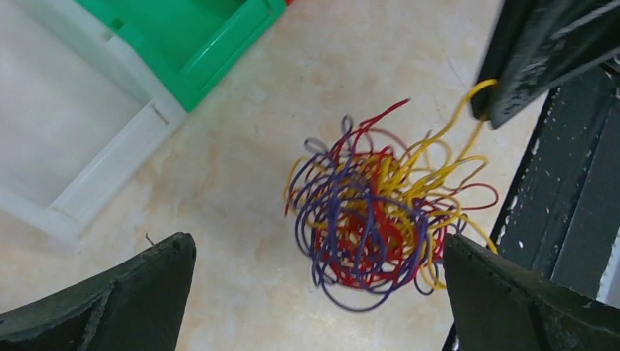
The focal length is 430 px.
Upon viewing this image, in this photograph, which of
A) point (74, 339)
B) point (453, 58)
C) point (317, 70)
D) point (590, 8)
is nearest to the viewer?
point (74, 339)

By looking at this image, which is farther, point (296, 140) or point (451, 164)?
point (451, 164)

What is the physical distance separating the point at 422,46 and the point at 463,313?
1.095 ft

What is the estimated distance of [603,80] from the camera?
44.8 cm

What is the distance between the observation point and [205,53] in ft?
1.03

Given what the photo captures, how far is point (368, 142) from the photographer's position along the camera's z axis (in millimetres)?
380

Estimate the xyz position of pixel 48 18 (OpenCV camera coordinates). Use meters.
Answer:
(-0.184, -0.110, 0.306)

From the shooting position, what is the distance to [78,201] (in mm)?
283

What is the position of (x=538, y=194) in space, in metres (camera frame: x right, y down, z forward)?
(0.220, 0.018, 0.407)

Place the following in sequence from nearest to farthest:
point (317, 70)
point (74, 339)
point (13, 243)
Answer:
point (74, 339) → point (13, 243) → point (317, 70)

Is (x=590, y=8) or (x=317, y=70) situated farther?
(x=317, y=70)

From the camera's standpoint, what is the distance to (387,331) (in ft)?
1.16

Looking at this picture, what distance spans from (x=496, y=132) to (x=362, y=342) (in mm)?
234

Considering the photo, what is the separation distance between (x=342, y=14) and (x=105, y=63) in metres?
0.21

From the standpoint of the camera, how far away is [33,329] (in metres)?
0.07

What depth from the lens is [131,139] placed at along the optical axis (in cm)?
29.6

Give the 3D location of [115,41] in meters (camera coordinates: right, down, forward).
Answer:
(-0.120, -0.083, 0.268)

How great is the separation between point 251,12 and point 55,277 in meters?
0.24

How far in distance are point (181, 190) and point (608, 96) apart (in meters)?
0.44

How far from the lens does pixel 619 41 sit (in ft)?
0.52

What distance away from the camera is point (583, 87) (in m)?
0.44

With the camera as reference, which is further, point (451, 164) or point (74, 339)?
point (451, 164)

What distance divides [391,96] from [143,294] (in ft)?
1.07
